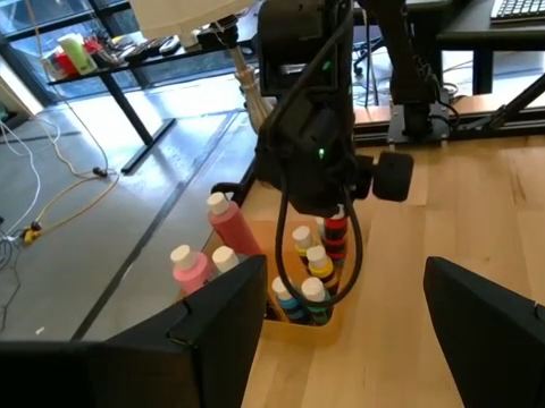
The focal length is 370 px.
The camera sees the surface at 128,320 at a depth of 1.85 meters.
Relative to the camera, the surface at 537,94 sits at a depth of 0.62 meters.
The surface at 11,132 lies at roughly 4.73 meters from the camera.
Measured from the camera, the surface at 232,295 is 0.08 meters away.
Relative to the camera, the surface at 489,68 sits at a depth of 1.44 meters.
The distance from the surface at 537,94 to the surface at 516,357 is 0.74 meters.
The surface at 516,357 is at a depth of 0.06 meters.
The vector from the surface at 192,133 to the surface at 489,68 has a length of 2.36 meters.
